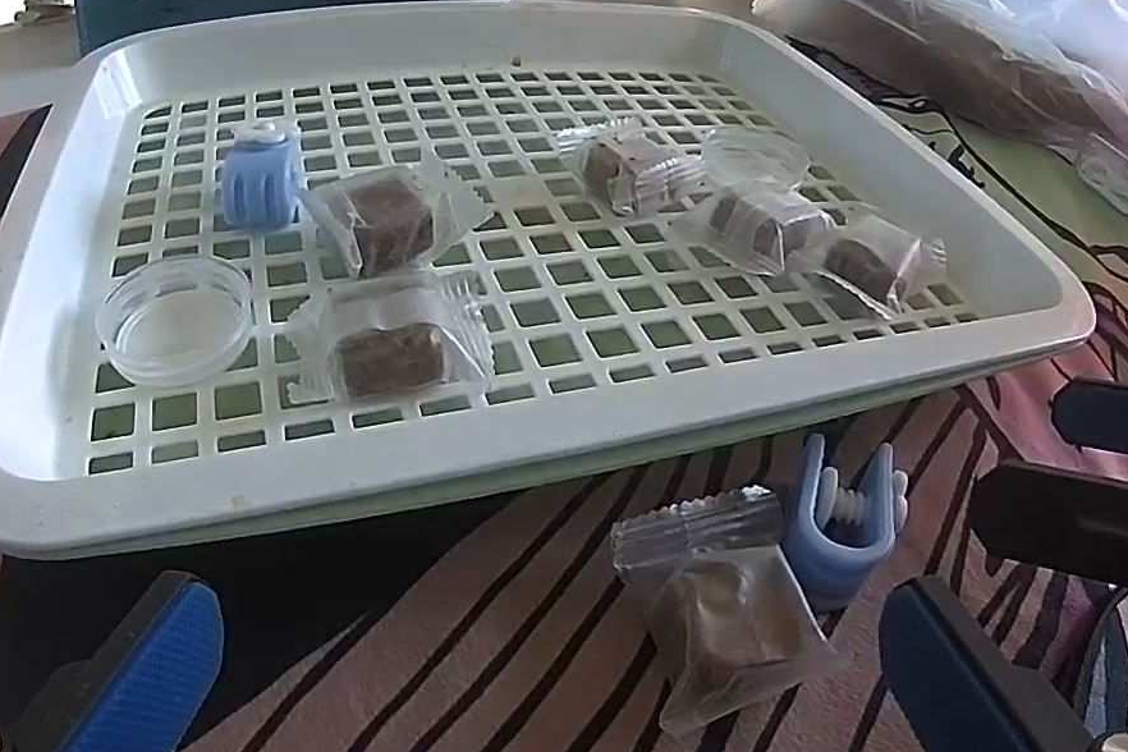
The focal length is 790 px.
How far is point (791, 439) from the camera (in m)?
0.200
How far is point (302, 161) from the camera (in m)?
0.260
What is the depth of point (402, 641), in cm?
14.7
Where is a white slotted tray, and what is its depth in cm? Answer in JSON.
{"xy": [637, 345], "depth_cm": 20.4}
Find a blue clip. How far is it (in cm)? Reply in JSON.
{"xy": [863, 513], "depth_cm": 16.6}
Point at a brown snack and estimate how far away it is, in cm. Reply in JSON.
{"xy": [388, 219], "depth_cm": 20.3}
